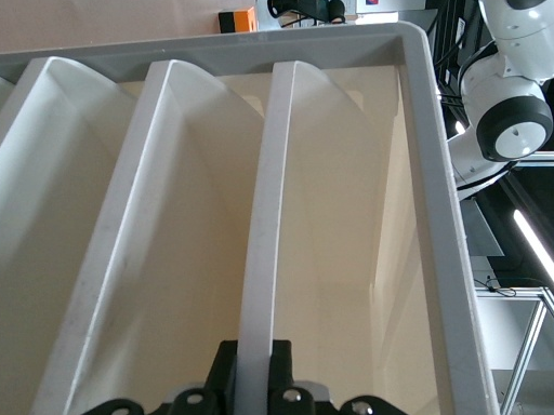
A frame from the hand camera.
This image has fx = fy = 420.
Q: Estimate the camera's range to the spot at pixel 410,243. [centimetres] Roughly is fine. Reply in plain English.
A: Roughly 20 centimeters.
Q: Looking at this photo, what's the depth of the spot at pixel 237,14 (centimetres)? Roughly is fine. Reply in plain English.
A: The depth is 91 centimeters.
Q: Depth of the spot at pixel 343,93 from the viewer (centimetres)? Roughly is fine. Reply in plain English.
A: Maybe 23 centimeters.
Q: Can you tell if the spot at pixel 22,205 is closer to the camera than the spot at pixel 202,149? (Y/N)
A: Y
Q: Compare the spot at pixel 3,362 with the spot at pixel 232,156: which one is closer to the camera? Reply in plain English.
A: The closer one is the spot at pixel 3,362.
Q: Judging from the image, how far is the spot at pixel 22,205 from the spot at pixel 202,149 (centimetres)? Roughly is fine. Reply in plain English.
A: Estimated: 10 centimeters.
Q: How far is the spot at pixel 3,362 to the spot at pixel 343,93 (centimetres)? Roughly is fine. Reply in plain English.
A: It's about 21 centimeters.
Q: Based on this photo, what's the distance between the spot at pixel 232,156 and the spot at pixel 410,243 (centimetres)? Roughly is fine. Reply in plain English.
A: Approximately 12 centimeters.
